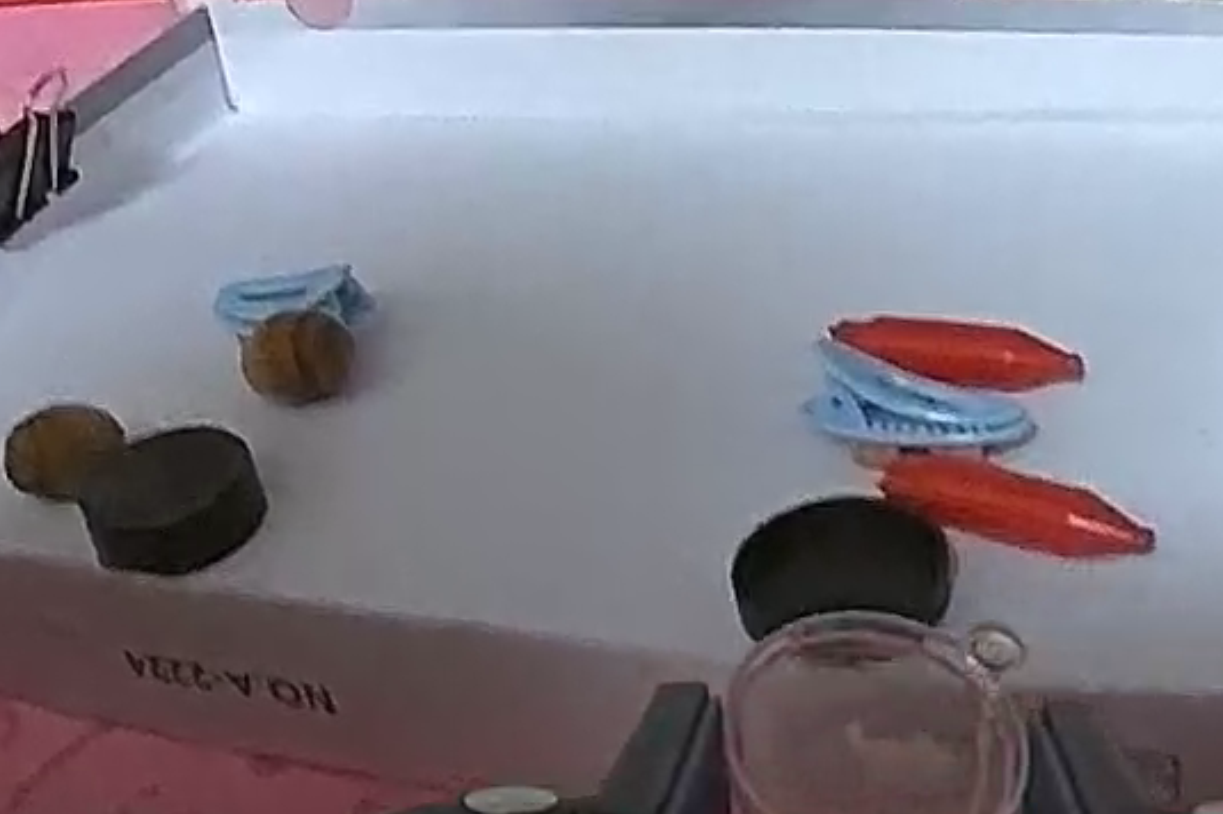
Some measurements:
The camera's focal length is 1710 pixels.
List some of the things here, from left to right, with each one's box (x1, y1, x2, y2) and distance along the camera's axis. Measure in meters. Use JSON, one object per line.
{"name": "brown nut", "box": [2, 402, 128, 503], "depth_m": 0.294}
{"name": "black round cap", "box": [75, 425, 267, 576], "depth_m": 0.281}
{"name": "brown nut", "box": [242, 309, 354, 407], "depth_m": 0.318}
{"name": "black round cap", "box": [729, 496, 953, 643], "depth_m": 0.265}
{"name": "blue hair clip", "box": [805, 341, 1036, 453], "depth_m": 0.293}

